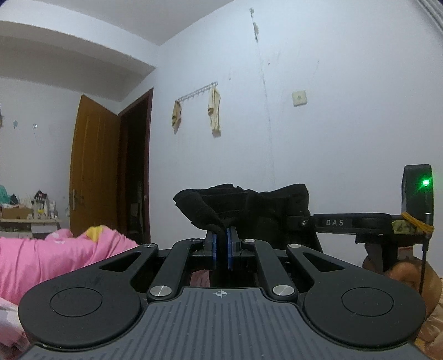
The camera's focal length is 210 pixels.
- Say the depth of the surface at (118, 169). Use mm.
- 2380 mm, roughly.
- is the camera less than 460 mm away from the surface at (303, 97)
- no
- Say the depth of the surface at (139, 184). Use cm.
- Around 222.0 cm.
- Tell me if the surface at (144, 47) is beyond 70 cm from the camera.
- yes
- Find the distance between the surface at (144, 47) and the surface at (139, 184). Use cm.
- Best guess: 158.2 cm.
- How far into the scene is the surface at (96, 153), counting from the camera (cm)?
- 197.5 cm or so.
